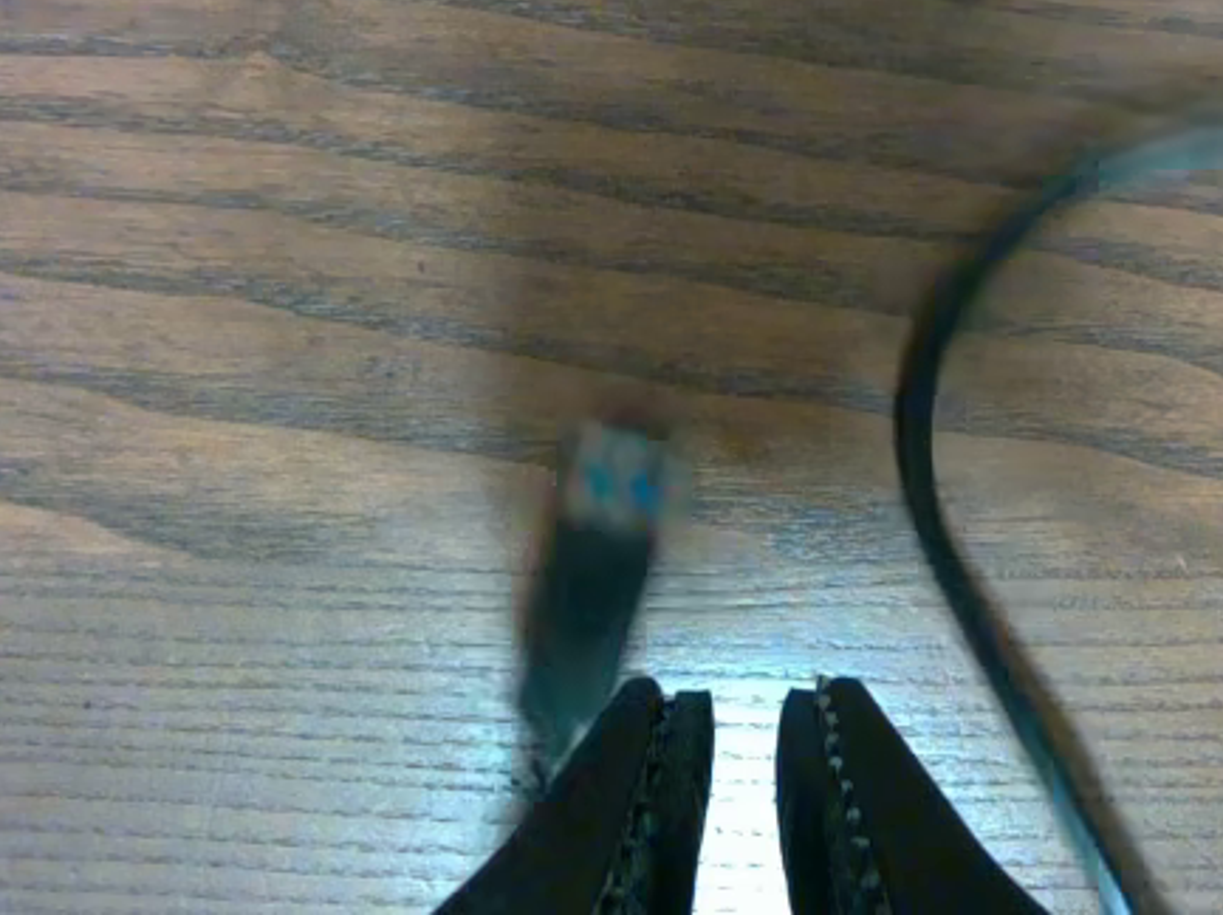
[INFO] object width the blurred plug at (603,535) (cm): 1.6
[INFO] the blurred plug at (603,535) max extent (cm): 5.5
